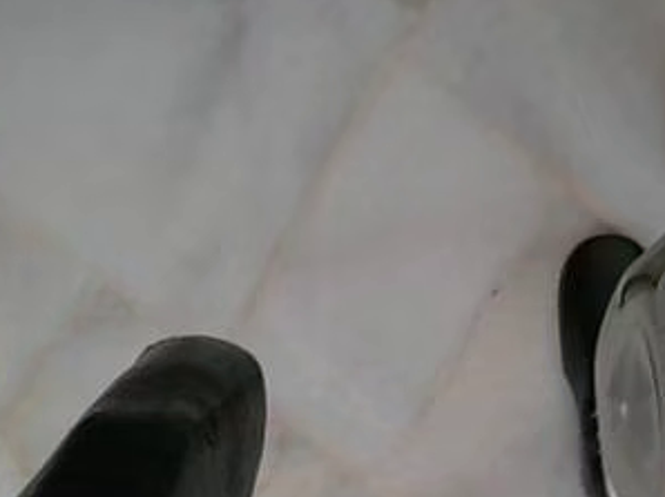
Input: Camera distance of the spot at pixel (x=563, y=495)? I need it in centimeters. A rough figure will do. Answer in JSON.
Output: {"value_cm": 60}
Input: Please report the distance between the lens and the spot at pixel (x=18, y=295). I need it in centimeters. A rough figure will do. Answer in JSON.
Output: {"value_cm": 69}
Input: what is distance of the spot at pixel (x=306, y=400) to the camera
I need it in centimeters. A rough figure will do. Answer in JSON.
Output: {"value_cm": 64}
